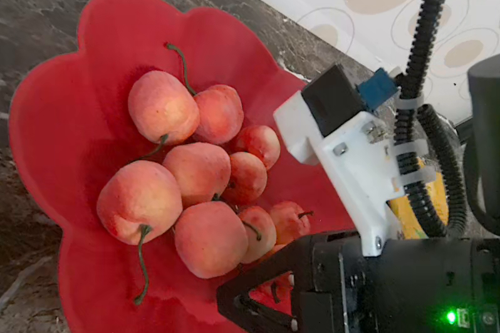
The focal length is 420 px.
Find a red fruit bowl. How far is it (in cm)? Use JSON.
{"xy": [84, 97], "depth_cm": 21.9}
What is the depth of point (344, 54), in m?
0.562
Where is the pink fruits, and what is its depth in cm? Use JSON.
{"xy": [195, 174], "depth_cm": 24.8}
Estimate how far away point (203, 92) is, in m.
0.288
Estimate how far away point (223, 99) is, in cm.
28.7
